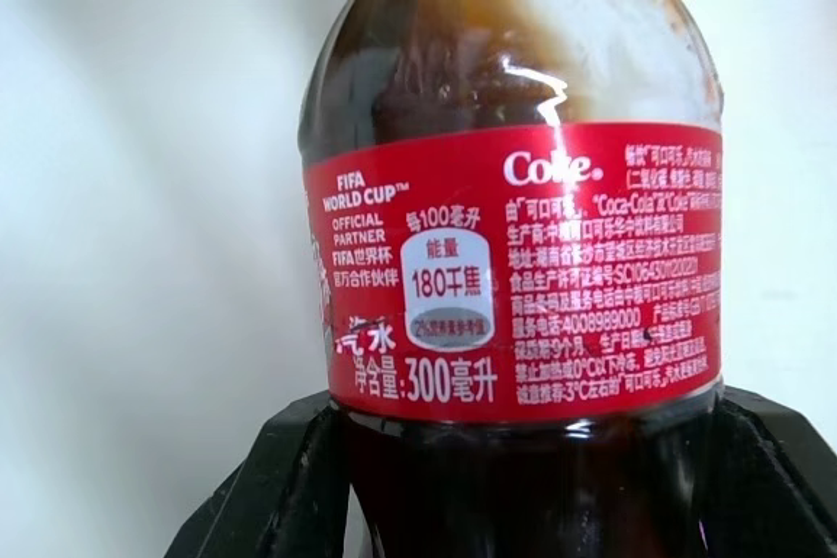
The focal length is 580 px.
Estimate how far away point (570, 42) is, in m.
0.061
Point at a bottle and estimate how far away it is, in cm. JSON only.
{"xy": [514, 155], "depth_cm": 6.0}
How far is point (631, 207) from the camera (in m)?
0.064
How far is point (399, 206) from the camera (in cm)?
6.4
